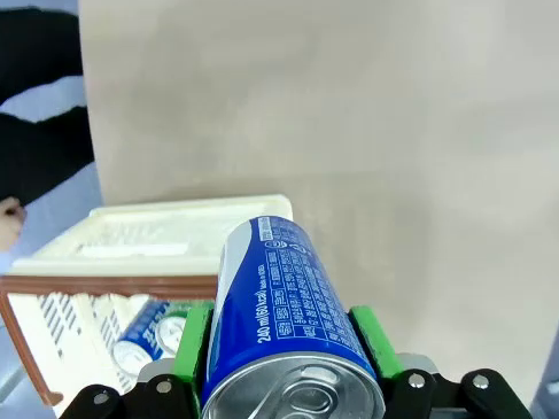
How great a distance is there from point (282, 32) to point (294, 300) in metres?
0.349

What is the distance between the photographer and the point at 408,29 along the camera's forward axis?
15.17 inches

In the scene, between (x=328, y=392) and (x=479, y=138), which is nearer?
(x=328, y=392)

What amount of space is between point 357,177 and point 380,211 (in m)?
0.047

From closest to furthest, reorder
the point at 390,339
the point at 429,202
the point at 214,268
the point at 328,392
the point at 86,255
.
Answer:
the point at 328,392, the point at 214,268, the point at 86,255, the point at 429,202, the point at 390,339

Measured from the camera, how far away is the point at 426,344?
0.501m

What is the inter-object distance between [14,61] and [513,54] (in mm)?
791

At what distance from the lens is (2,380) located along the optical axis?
194.8 centimetres

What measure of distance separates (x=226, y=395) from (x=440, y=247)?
0.411m

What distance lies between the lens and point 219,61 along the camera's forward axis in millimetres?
420

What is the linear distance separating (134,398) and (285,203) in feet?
1.173

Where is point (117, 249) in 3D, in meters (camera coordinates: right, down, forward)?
(-0.143, 0.035, 0.348)

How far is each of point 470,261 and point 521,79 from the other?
0.716 feet

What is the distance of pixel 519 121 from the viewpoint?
0.398 m

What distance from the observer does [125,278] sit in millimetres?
283

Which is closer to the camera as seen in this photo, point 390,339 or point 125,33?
point 125,33

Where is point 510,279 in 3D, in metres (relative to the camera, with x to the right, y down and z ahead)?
(0.286, 0.086, 0.458)

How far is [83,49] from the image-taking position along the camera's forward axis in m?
0.431

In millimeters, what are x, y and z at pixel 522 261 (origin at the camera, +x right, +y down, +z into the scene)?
(299, 63, 449)

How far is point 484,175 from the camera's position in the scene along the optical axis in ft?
1.388

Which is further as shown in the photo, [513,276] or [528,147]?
[513,276]

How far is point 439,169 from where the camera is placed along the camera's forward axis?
1.405 ft

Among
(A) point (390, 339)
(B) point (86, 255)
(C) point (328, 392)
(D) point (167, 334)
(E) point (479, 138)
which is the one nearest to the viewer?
(C) point (328, 392)
